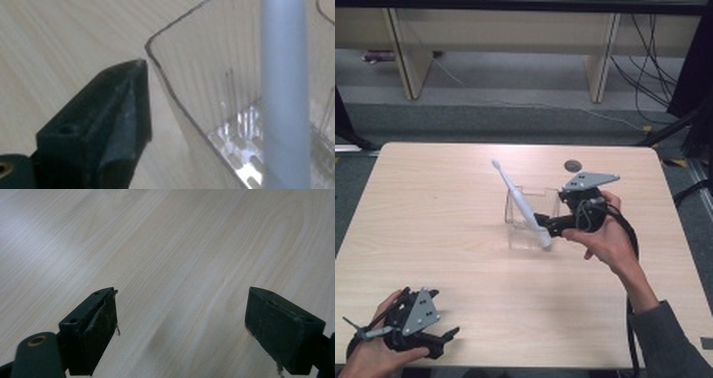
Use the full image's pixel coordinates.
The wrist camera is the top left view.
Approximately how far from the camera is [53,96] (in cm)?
31.0

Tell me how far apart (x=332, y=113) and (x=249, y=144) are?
59 mm

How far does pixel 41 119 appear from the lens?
0.984 feet

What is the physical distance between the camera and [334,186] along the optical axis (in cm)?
22.9

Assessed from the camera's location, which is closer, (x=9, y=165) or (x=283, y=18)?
(x=9, y=165)

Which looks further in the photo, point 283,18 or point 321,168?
point 321,168

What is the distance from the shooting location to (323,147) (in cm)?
24.4

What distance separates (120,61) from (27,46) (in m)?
0.08

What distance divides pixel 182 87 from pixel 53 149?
150mm

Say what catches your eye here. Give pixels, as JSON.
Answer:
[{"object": "clear ribbed plastic bin", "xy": [214, 68]}]

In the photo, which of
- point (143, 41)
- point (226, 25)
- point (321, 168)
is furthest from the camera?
point (143, 41)

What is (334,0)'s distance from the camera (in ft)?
0.56

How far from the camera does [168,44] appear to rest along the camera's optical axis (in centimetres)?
18.9

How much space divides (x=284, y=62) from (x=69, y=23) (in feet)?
0.74

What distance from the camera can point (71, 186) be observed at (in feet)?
0.24

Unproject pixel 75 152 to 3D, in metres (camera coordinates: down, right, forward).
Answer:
(0.010, -0.015, 0.070)

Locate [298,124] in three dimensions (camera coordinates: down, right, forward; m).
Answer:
(0.015, 0.065, 0.184)

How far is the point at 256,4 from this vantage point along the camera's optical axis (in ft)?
0.66
